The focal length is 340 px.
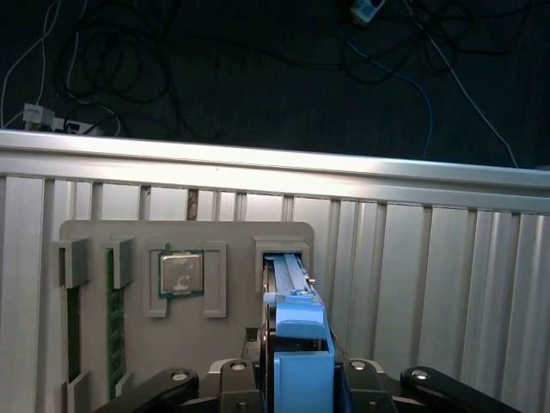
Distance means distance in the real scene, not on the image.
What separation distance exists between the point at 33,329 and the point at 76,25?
1.139m

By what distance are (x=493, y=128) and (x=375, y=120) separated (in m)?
0.402

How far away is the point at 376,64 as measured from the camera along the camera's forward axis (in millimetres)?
1102

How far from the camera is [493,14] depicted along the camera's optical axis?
1.097 metres

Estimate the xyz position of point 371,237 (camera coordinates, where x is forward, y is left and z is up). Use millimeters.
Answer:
(289, -82, -22)

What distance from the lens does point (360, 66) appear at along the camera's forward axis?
3.611ft

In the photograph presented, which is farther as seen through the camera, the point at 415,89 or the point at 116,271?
the point at 415,89

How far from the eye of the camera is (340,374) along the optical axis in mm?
108

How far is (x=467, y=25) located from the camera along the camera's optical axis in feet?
3.606

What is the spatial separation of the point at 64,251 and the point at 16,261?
6.2 cm

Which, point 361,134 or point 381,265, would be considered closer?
point 381,265

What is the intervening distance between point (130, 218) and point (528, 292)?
13.72 inches

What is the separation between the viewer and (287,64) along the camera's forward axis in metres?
1.093

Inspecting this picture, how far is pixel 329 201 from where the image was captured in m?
0.287

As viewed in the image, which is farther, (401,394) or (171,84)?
(171,84)

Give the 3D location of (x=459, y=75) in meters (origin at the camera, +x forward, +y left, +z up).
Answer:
(1.110, -0.607, 0.448)

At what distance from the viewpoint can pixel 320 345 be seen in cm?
11.8

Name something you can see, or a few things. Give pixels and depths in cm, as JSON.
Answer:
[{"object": "disk", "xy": [301, 330], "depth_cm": 11.5}, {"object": "tray", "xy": [104, 237], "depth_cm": 27.4}]
